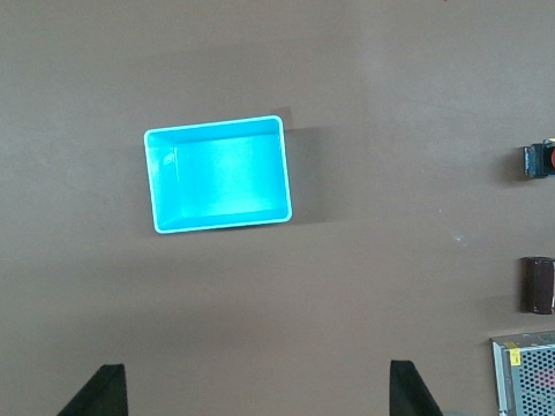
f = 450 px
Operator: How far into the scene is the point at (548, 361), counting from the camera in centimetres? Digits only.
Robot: 47.6
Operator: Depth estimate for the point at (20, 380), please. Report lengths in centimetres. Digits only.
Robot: 56.6
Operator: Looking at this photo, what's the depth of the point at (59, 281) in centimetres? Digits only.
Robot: 55.4
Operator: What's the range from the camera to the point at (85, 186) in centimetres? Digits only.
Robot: 54.4
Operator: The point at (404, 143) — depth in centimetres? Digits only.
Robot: 51.1
